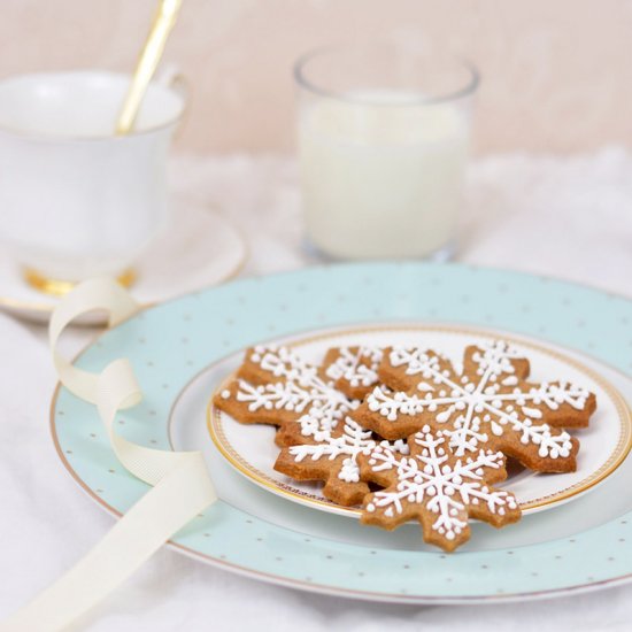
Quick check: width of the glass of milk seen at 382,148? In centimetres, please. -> 8
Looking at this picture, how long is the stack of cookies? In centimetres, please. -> 13
